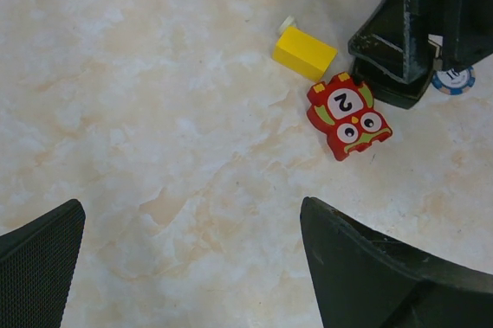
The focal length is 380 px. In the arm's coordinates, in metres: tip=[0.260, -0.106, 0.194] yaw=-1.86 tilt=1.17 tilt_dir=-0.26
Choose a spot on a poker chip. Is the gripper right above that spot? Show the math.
Poker chip: at (451, 82)
Going straight down, the gripper lands at: (205, 243)
Error right in the picture: about 0.228 m
Error up in the picture: about 0.144 m
Picture right, in the arm's axes = (cos(yaw), sin(yaw)) = (cos(-1.86), sin(-1.86)) = (-0.285, -0.958)
Picture up, in the arm's axes = (-sin(yaw), cos(yaw)) = (0.958, -0.285)
Move = error right * picture right + error up * picture up = 0.228 * (-0.285, -0.958) + 0.144 * (0.958, -0.285) = (0.073, -0.259) m
Goal = tip + move = (0.260, -0.106) + (0.073, -0.259) = (0.333, -0.365) m
Length of the move = sqrt(0.073^2 + (-0.259)^2) = 0.269 m
Lined up (within 0.02 m)? 0.269 >= 0.02, so no
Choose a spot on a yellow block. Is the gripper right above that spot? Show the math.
Yellow block: at (301, 54)
Going straight down, the gripper lands at: (205, 243)
Error right in the picture: about 0.087 m
Error up in the picture: about 0.164 m
Picture right, in the arm's axes = (cos(yaw), sin(yaw)) = (cos(-1.86), sin(-1.86)) = (-0.285, -0.958)
Picture up, in the arm's axes = (-sin(yaw), cos(yaw)) = (0.958, -0.285)
Move = error right * picture right + error up * picture up = 0.087 * (-0.285, -0.958) + 0.164 * (0.958, -0.285) = (0.132, -0.130) m
Goal = tip + move = (0.260, -0.106) + (0.132, -0.130) = (0.392, -0.236) m
Length of the move = sqrt(0.132^2 + (-0.130)^2) = 0.185 m
Lined up (within 0.02 m)? 0.185 >= 0.02, so no
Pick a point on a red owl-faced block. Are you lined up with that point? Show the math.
Red owl-faced block: at (345, 117)
Going straight down, the gripper lands at: (205, 243)
Error right in the picture: about 0.120 m
Error up in the picture: about 0.102 m
Picture right, in the arm's axes = (cos(yaw), sin(yaw)) = (cos(-1.86), sin(-1.86)) = (-0.285, -0.958)
Picture up, in the arm's axes = (-sin(yaw), cos(yaw)) = (0.958, -0.285)
Move = error right * picture right + error up * picture up = 0.120 * (-0.285, -0.958) + 0.102 * (0.958, -0.285) = (0.064, -0.144) m
Goal = tip + move = (0.260, -0.106) + (0.064, -0.144) = (0.324, -0.250) m
Length of the move = sqrt(0.064^2 + (-0.144)^2) = 0.158 m
Lined up (within 0.02 m)? 0.158 >= 0.02, so no
